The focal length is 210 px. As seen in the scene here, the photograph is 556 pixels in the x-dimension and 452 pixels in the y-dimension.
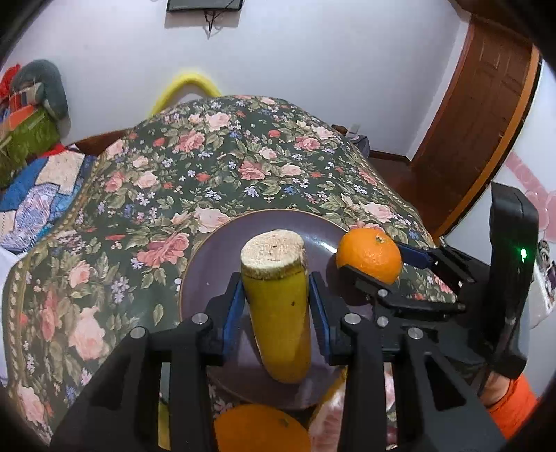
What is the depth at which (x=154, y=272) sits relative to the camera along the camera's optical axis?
0.580 ft

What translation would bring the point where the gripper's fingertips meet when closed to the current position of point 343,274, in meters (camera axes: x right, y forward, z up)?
(0.054, 0.036, -0.007)

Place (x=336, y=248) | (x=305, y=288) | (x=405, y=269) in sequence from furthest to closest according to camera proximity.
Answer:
(x=405, y=269)
(x=336, y=248)
(x=305, y=288)

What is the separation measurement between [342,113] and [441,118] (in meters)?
1.08

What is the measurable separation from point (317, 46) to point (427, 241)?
4.363 feet

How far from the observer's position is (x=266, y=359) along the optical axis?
4.71 inches

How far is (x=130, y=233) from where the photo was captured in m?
0.22

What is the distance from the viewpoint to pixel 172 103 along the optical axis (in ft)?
3.33

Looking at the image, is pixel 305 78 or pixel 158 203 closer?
pixel 158 203

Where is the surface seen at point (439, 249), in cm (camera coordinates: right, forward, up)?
(16.2, 16.9, -2.5)

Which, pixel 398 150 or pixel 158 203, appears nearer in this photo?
pixel 158 203

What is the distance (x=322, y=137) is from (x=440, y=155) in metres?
1.83

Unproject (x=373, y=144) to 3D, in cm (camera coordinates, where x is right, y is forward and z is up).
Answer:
(89.1, 176.2, 74.5)

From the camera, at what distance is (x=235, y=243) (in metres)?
0.21

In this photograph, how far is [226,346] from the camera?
6.6cm

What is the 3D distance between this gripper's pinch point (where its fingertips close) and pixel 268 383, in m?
0.09

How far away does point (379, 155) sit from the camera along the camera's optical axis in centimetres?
188.3

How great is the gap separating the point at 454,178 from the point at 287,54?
170.5 centimetres

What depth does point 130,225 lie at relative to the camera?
241mm

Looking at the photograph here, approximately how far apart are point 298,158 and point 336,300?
363mm

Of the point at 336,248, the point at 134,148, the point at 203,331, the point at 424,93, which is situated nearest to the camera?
the point at 203,331

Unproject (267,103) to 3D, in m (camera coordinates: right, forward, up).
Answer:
(-0.029, 0.500, 0.318)

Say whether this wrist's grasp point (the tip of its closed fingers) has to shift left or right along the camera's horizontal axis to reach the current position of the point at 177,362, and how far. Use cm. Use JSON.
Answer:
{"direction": "left", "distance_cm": 3.1}

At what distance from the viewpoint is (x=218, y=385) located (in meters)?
0.13

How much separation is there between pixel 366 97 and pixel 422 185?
107.9 cm

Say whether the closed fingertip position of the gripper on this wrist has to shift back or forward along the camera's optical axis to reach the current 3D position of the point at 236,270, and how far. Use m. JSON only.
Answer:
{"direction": "forward", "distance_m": 0.065}

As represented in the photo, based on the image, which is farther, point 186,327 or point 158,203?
point 158,203
